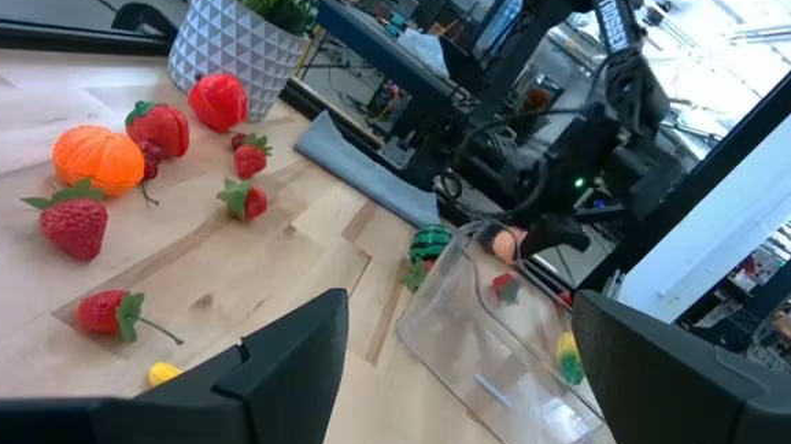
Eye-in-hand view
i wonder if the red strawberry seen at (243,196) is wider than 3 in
no
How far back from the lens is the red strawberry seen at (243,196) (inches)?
around 13 in
